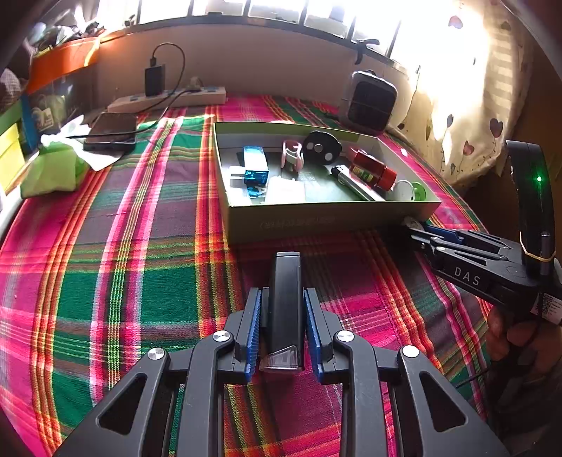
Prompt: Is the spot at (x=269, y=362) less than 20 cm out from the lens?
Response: yes

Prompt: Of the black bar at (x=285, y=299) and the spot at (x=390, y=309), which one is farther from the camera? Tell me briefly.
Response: The spot at (x=390, y=309) is further away.

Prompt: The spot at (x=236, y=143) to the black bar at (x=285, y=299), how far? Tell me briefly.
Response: That's roughly 20 cm.

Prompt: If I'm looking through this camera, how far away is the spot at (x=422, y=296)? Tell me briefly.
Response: Roughly 15 cm from the viewpoint.

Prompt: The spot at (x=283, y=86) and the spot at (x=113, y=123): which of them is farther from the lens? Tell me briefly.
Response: The spot at (x=283, y=86) lies farther out.

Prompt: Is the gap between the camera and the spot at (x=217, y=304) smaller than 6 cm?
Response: no

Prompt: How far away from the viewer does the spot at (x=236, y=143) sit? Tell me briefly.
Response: Estimated at 23 cm.

